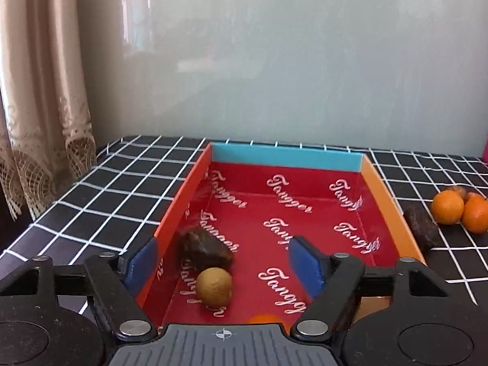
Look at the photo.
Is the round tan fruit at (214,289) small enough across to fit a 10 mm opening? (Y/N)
N

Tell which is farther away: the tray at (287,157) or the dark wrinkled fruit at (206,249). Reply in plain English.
Between the tray at (287,157) and the dark wrinkled fruit at (206,249), the greater distance from the camera belongs to the tray.

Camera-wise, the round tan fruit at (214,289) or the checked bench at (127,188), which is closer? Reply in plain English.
When the round tan fruit at (214,289) and the checked bench at (127,188) are compared by distance to the camera, the closer is the round tan fruit.

